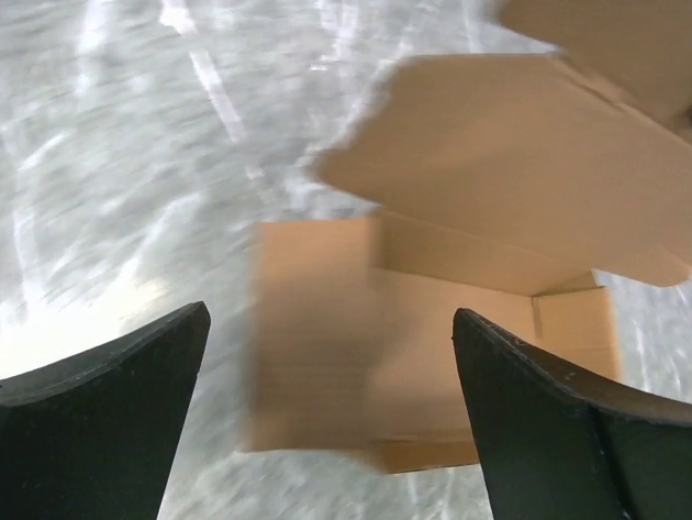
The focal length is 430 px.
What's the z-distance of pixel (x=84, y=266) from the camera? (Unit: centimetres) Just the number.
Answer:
22.8
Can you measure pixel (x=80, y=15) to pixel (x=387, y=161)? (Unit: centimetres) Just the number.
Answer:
21.4
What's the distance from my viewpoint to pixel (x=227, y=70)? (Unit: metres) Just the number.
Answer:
0.265
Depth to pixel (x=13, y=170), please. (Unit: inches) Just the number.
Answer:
8.8
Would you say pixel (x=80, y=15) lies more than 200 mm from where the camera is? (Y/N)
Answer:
Y
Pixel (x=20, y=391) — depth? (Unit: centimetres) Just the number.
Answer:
7.2
